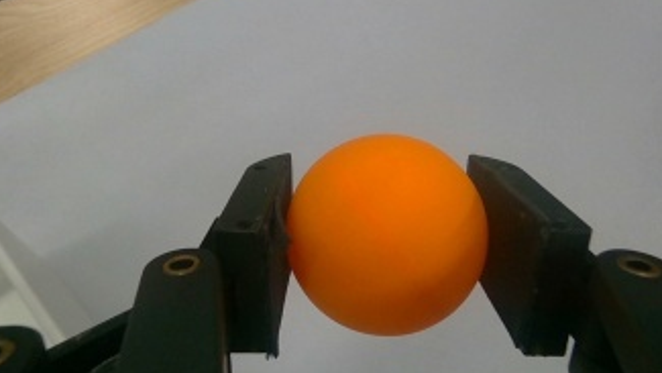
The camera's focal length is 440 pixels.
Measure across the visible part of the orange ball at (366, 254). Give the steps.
Physical size: about 4.1 cm
Edge pixels: (316, 304), (455, 166)
Size in pixels = sqrt((455 - 316)^2 + (304 - 166)^2) = 196 px
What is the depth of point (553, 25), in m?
0.351
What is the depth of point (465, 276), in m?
0.087
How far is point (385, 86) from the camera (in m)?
0.301
